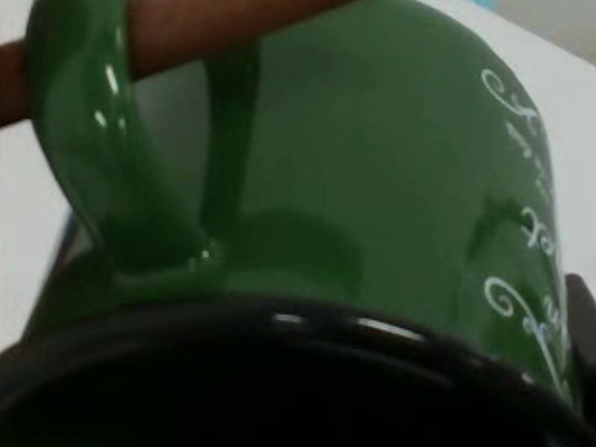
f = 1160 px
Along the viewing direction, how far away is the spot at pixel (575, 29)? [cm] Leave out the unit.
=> 104
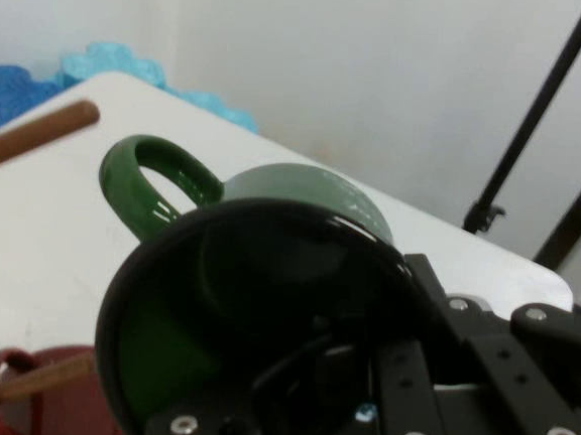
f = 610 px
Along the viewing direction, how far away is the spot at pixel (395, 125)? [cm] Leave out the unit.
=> 105
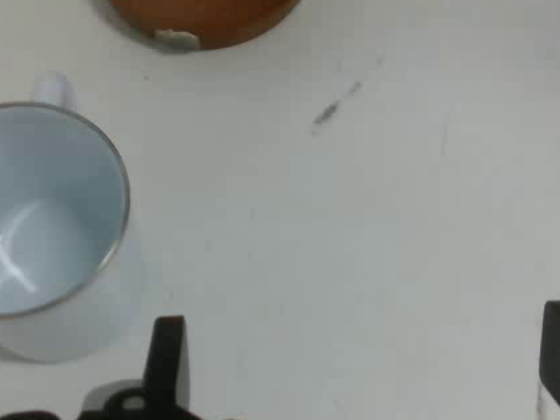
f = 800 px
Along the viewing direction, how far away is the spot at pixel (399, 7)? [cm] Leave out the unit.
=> 54
